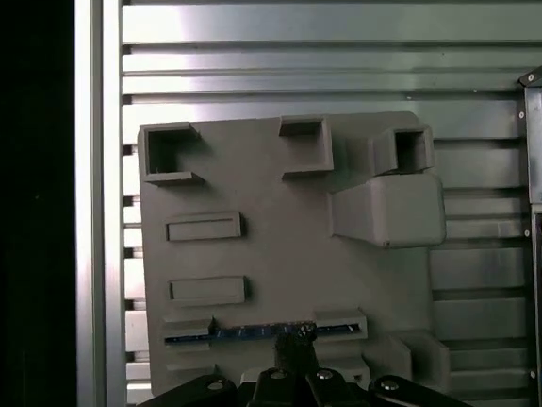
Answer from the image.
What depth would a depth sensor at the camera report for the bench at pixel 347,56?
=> Approx. 29.6 cm
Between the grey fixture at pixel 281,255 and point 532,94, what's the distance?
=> Approx. 23.3 cm
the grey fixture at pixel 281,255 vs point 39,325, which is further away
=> Point 39,325
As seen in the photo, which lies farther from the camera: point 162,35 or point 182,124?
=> Point 162,35
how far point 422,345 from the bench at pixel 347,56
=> Approx. 22.5 cm
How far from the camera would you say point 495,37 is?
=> Approx. 30.1 cm
